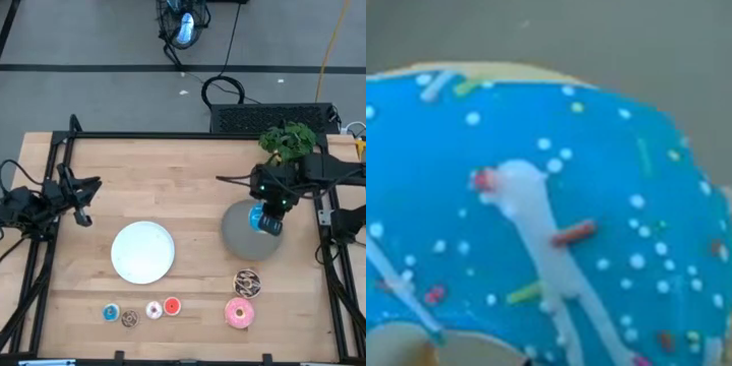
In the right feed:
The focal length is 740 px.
How far would I have to move to get from the surface at (644, 24) to the blue sprinkled donut located at (462, 285) in a straight line?
Answer:
About 193mm.
Give the depth of the blue sprinkled donut located at (462, 285) relative to the camera.
Answer:
About 83mm.
What's the spatial distance between the surface at (453, 189) and the surface at (517, 123)?
Answer:
About 10mm.
Estimate how far from the lens the surface at (626, 164) is.
Answer:
About 83mm.
Distance of the surface at (505, 30) from the lens?
Answer:
About 264mm.
Does the surface at (489, 126) lie farther from the camera than the surface at (394, 60)? True or false?
Answer:
False.
